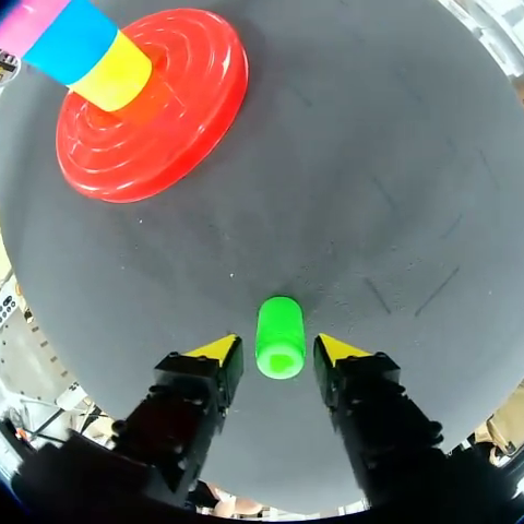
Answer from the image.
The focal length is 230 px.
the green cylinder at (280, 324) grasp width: 23mm
